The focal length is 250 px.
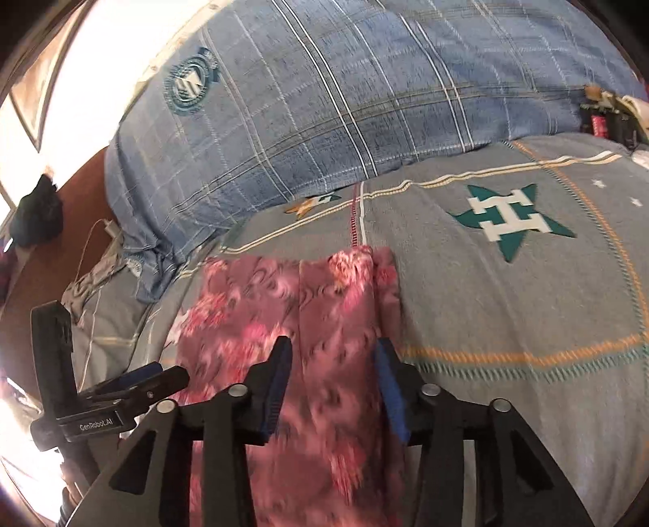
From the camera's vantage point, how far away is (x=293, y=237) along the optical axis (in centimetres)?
30.8

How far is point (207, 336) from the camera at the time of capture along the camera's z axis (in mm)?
194

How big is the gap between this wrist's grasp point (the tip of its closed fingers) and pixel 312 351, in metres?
0.02

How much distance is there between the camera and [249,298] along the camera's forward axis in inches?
7.60

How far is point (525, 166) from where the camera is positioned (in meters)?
0.18

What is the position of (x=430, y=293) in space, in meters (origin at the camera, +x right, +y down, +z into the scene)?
(0.071, 0.014, 0.159)

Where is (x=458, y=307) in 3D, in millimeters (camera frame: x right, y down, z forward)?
(83, 21, 142)

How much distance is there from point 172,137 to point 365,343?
1.702ft

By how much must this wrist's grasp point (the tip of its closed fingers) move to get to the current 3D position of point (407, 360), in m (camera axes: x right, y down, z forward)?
(0.047, 0.016, 0.010)

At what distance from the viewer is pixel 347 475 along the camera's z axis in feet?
0.29

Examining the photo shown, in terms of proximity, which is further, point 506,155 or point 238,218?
point 238,218

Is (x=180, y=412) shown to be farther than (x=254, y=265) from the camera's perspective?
No

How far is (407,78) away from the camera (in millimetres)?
240

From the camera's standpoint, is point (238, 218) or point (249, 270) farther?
point (238, 218)

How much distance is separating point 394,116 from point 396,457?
36.2 centimetres

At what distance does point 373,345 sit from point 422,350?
3.6 centimetres

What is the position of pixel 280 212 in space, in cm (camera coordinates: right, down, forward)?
(-7.5, -9.7, 38.8)

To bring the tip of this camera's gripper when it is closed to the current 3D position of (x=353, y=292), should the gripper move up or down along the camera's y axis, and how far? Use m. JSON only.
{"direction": "up", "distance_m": 0.025}

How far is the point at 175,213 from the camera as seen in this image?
47.9 centimetres

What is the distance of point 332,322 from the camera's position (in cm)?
14.5

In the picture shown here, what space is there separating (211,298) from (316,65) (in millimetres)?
333

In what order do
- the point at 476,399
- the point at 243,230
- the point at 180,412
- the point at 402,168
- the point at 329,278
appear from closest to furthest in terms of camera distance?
the point at 180,412
the point at 476,399
the point at 329,278
the point at 402,168
the point at 243,230

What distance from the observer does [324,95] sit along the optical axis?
11.35 inches

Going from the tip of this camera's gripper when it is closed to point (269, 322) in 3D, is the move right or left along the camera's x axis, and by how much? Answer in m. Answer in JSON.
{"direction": "left", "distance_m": 0.041}

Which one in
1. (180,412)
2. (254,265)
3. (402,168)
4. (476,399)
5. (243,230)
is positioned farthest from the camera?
(243,230)

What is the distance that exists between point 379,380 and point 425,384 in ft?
0.09

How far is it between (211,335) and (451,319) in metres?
0.18
